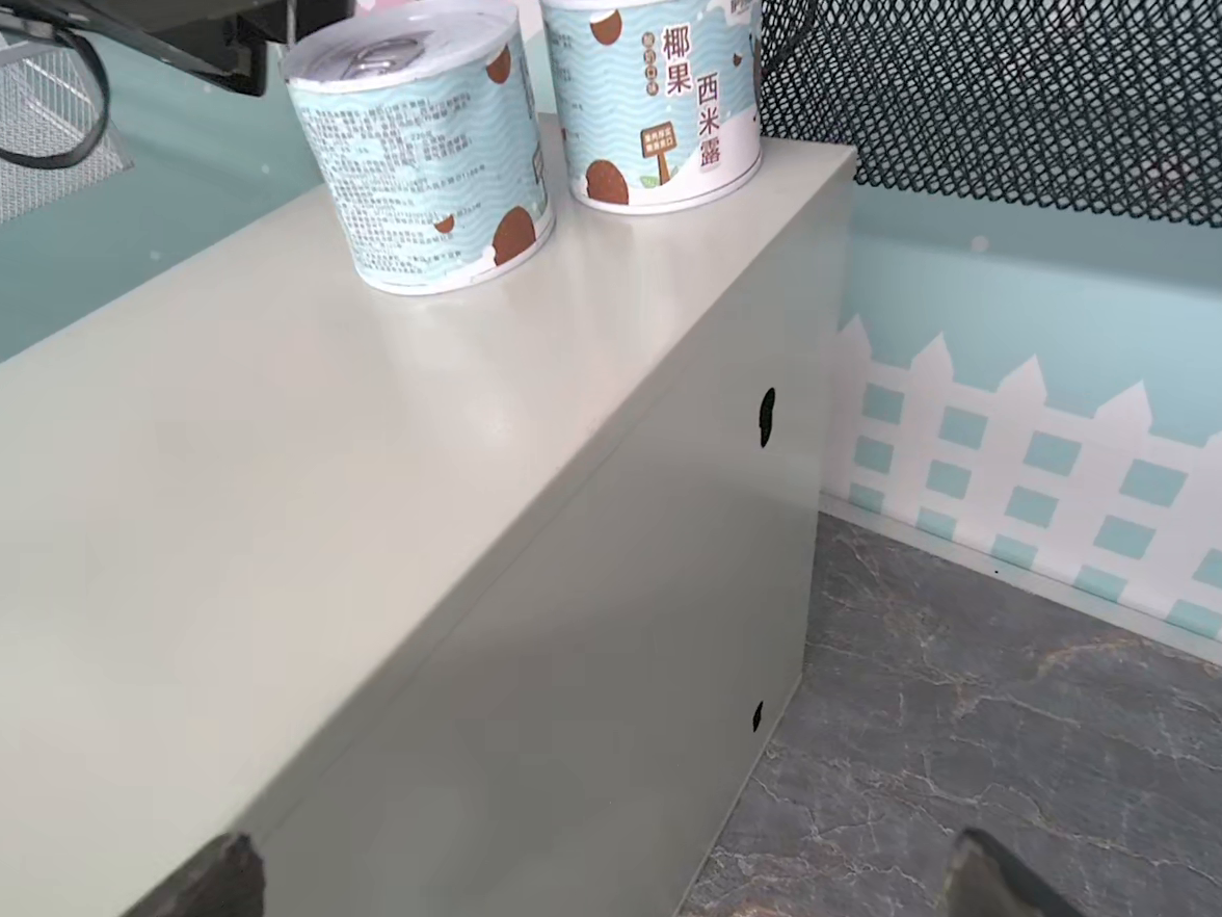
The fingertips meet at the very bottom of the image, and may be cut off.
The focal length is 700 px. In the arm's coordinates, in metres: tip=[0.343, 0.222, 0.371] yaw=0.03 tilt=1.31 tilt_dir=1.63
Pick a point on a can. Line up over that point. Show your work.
Can: at (414, 98)
Going straight down, the gripper lands at: (603, 912)
Offset right in the picture ~ -0.043 m
Offset up in the picture ~ 0.173 m
Picture right, in the arm's axes = (cos(yaw), sin(yaw)) = (cos(0.03), sin(0.03)) = (1.000, 0.030)
Picture up, in the arm's axes = (-sin(yaw), cos(yaw)) = (-0.030, 1.000)
Move = offset right * picture right + offset up * picture up = -0.043 * (1.000, 0.030) + 0.173 * (-0.030, 1.000) = (-0.048, 0.172) m
Target = tip + move = (0.343, 0.222) + (-0.048, 0.172) = (0.295, 0.394) m
Distance to move = sqrt((-0.048)**2 + 0.172**2) = 0.179 m
Lined up before moving (within 0.02 m)? 0.179 >= 0.02, so no
